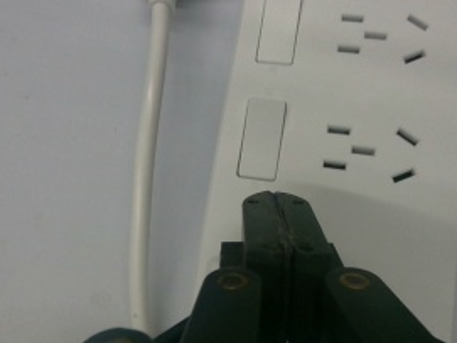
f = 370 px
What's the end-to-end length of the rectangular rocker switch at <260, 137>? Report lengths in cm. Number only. 2.8
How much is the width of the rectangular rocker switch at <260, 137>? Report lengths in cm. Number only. 1.3
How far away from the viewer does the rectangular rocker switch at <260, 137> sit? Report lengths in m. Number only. 0.129
